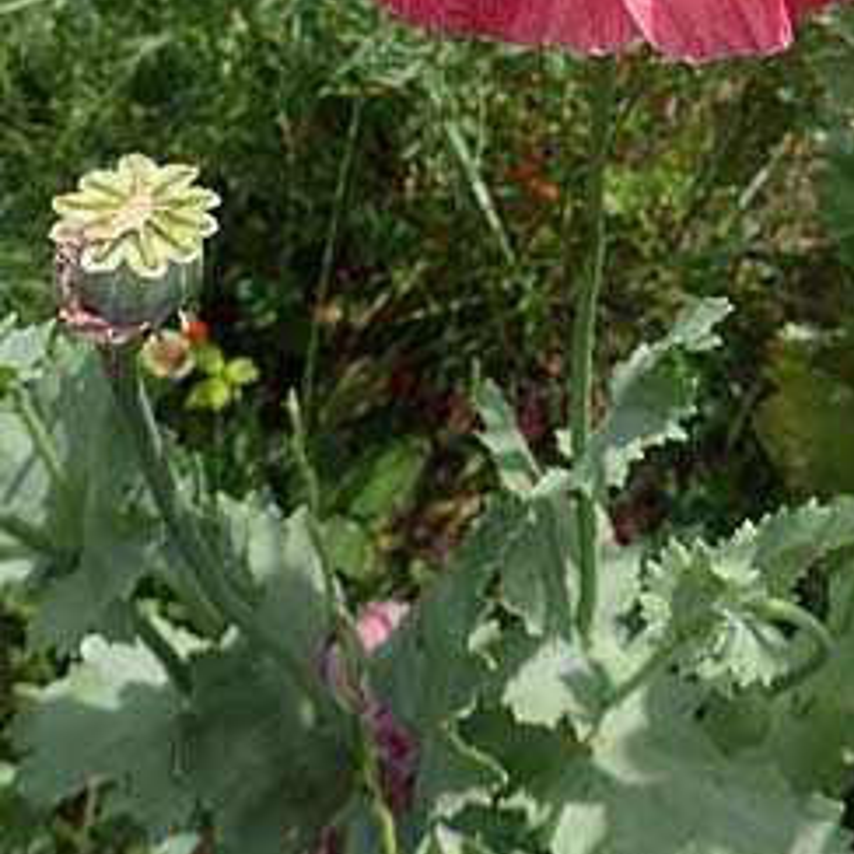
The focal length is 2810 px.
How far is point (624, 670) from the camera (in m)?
0.539
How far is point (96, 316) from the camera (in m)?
0.405
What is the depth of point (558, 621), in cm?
53.5
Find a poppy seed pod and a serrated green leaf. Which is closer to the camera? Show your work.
Poppy seed pod: pixel (131, 243), depth ≈ 40.6 cm
Serrated green leaf: pixel (673, 806), depth ≈ 52.4 cm
Compare the depths: 40.6 < 52.4
Answer: poppy seed pod
